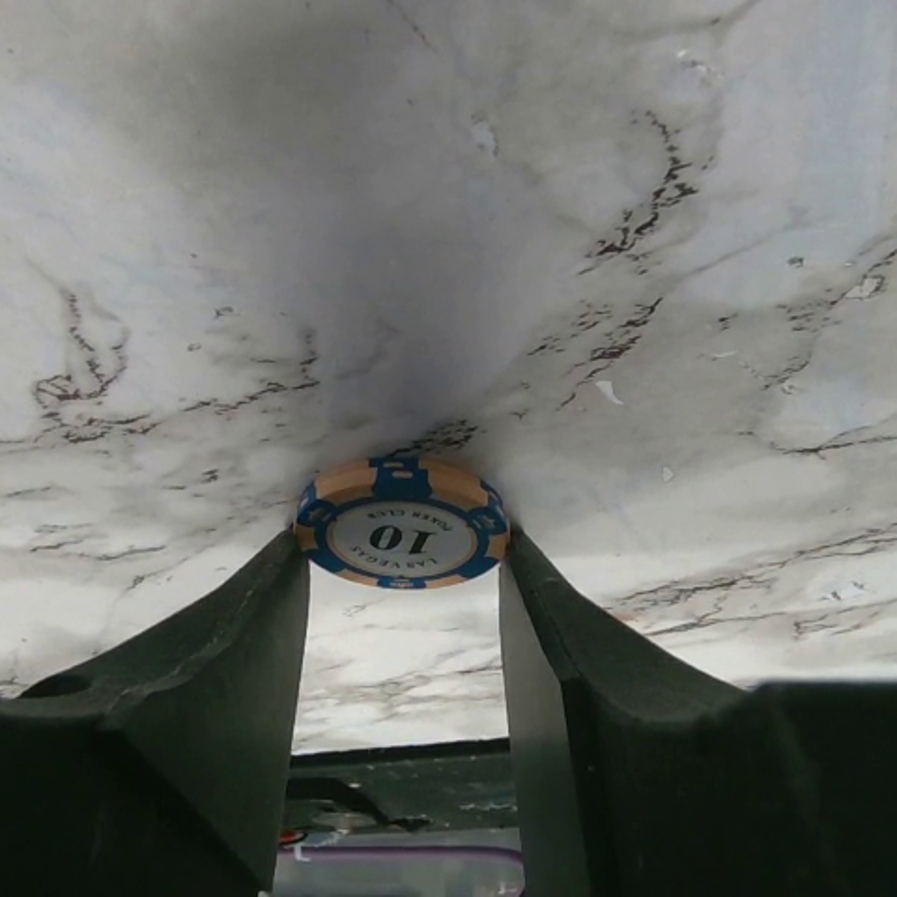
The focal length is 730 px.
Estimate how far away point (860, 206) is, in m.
0.085
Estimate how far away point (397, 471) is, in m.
0.124
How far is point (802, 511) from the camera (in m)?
0.138
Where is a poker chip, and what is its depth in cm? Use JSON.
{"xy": [382, 522], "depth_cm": 13.1}
